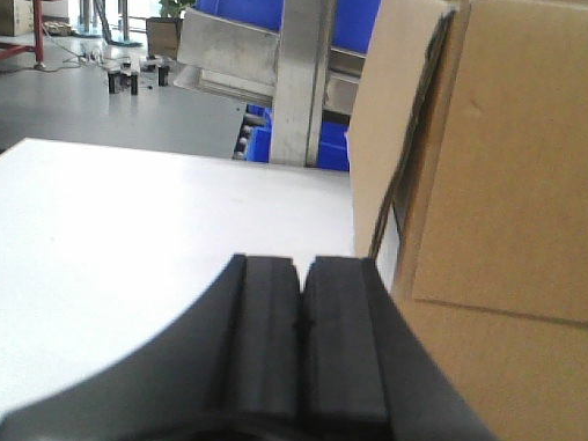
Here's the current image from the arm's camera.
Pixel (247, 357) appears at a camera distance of 8cm.
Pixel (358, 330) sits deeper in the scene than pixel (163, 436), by 3cm.
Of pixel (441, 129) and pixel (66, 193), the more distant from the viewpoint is pixel (66, 193).
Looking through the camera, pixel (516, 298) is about 25cm away.
